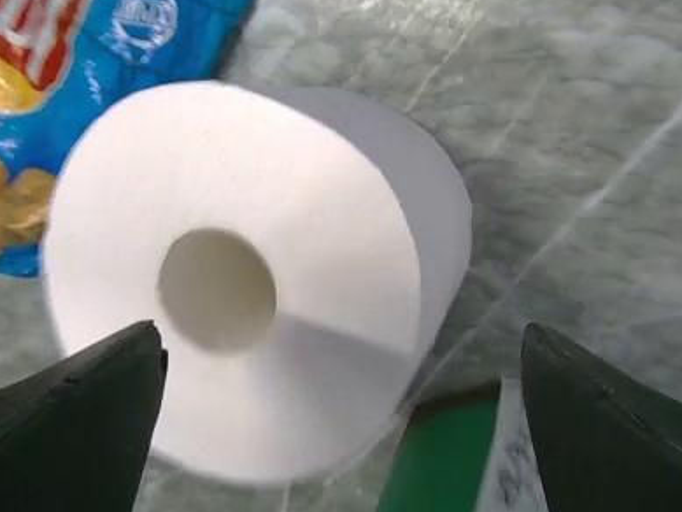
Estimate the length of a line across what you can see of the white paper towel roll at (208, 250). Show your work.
Real size ≈ 10.9 cm
Edge pixels: (60, 179), (423, 354)
Size in the image = √((423 - 60)² + (354 - 179)²) = 403 px
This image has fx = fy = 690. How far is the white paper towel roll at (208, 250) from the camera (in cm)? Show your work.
Depth = focal length · real size / size in the image = 690 · 10.9 / 403 = 18.7 cm
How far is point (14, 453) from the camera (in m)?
0.087
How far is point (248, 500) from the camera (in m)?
0.319
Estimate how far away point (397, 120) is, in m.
0.237
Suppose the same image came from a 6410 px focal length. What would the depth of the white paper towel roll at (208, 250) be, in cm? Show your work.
Depth = focal length · real size / size in the image = 6410 · 10.9 / 403 = 173.4 cm
